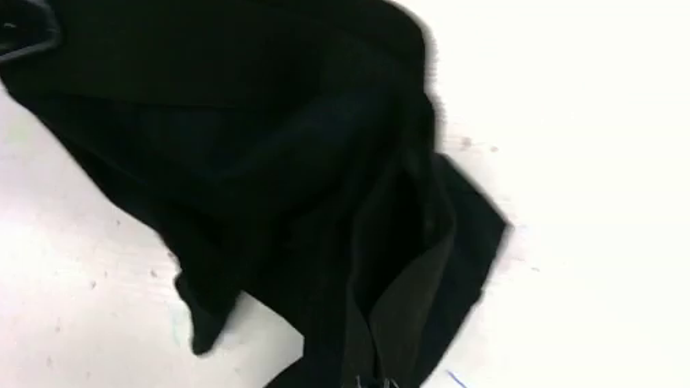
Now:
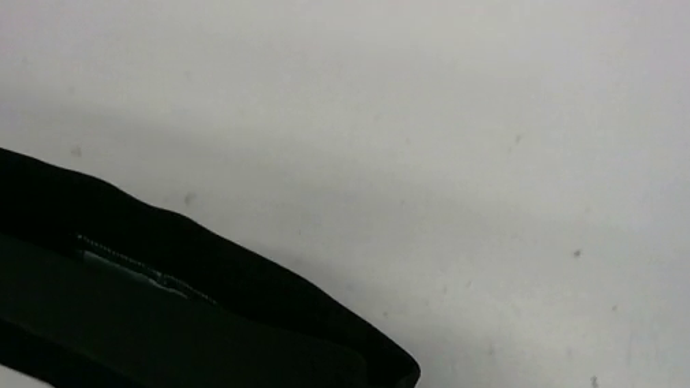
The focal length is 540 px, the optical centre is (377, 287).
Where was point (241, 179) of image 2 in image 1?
out of view
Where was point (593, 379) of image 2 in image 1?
out of view
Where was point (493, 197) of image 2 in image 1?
out of view
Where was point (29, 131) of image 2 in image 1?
out of view
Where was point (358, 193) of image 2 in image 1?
out of view
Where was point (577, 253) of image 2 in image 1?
out of view
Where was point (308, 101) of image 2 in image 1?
out of view
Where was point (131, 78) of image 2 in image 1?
out of view
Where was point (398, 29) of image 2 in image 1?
out of view
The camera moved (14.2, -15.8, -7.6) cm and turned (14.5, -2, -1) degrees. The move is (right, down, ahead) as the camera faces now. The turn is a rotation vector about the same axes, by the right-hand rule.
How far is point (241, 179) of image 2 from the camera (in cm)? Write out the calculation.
Match in image 1: out of view, so can't triangulate
Depth by eye ≈ 34.3 cm
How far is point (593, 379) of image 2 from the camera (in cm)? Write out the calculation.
Match in image 1: out of view, so can't triangulate
Depth by eye ≈ 33.0 cm
